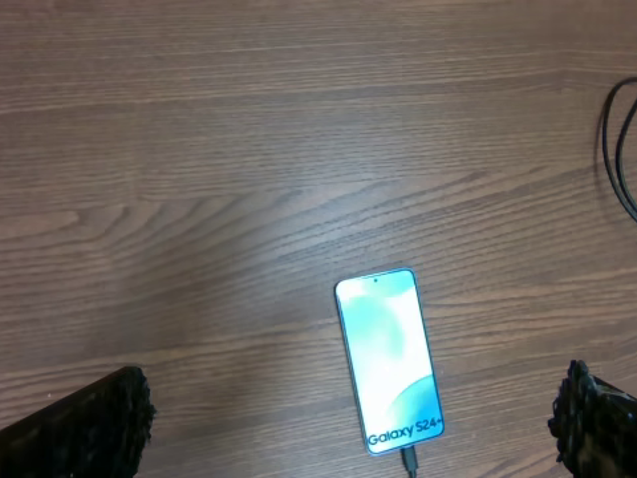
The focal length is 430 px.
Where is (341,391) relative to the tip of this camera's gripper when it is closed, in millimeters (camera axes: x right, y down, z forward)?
(13, 103, 293)

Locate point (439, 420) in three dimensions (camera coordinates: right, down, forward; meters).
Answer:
(0.112, 0.167, 0.386)

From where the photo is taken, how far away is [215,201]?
1.281 ft

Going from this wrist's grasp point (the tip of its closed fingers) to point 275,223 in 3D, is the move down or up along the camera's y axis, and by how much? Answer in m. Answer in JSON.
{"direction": "up", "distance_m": 0.048}

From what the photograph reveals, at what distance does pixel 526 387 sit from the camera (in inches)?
16.03

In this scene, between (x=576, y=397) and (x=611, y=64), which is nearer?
(x=576, y=397)

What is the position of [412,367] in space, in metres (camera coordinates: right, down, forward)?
(0.086, 0.117, 0.388)

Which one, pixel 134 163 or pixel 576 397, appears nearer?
pixel 576 397

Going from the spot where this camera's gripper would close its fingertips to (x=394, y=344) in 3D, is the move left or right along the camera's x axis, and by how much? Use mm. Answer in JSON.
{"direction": "right", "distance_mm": 62}

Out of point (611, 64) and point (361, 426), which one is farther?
point (611, 64)

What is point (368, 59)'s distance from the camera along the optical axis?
0.42 m

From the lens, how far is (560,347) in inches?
16.32

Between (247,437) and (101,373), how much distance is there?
13.1cm

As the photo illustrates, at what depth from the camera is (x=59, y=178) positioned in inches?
14.92

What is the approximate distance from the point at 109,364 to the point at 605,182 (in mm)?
512

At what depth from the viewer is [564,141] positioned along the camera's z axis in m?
0.43

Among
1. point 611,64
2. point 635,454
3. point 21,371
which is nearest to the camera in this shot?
point 635,454

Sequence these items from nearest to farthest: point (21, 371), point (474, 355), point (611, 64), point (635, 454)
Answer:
point (635, 454)
point (21, 371)
point (474, 355)
point (611, 64)

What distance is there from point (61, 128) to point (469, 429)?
1.483ft

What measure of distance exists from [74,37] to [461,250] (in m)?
0.39

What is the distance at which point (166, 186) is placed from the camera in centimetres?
38.7

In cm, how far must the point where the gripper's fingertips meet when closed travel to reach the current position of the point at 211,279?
30.7

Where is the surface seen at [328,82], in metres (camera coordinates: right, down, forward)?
(0.010, -0.148, 0.411)

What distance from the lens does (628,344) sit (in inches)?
16.66

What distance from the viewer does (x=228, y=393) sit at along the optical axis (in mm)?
378

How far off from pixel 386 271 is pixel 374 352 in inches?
2.94

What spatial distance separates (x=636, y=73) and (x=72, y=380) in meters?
0.64
